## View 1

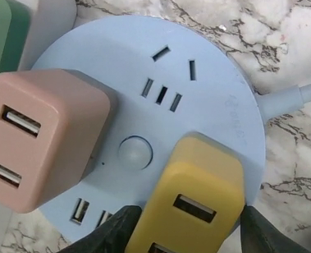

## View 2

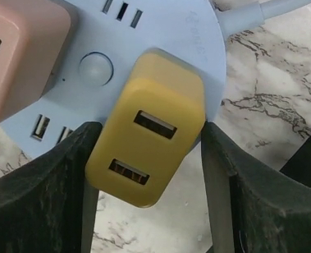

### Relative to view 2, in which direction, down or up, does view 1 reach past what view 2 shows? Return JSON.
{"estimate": "up"}

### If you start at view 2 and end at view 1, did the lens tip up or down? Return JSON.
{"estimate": "up"}

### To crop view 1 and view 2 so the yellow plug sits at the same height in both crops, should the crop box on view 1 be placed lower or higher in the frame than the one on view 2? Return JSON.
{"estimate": "lower"}

